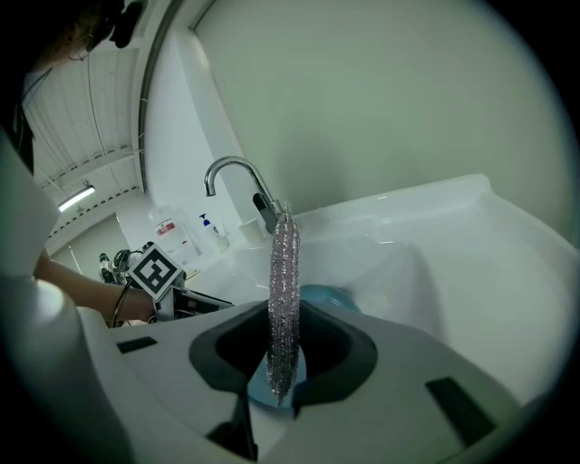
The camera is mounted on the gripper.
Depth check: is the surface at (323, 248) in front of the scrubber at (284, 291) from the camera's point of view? No
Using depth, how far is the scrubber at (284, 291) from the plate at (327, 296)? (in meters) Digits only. 0.222
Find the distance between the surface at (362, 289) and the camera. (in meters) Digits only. 0.242
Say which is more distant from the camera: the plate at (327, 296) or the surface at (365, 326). plate at (327, 296)
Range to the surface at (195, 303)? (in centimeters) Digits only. 18.6
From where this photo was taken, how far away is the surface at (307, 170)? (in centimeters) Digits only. 46.9
